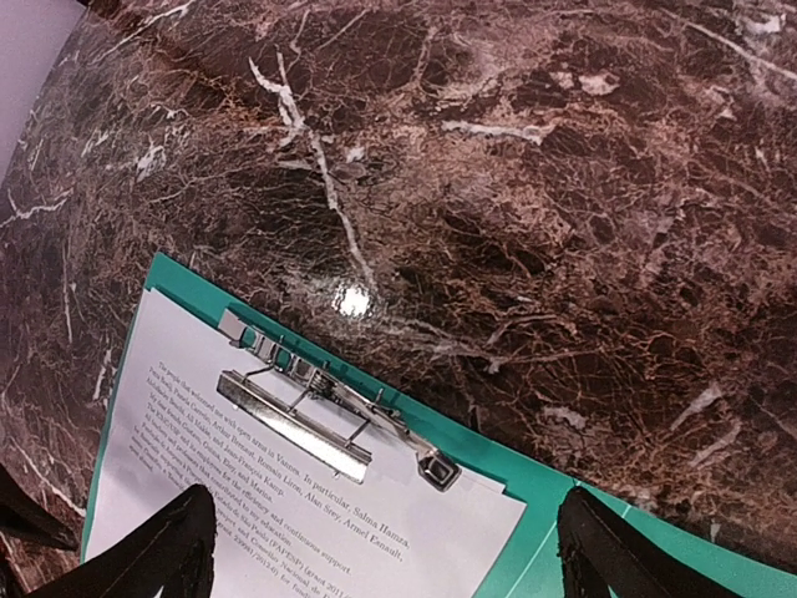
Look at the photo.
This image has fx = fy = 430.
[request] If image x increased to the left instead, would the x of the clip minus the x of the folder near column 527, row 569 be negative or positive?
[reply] positive
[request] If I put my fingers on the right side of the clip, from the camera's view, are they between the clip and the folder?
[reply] yes
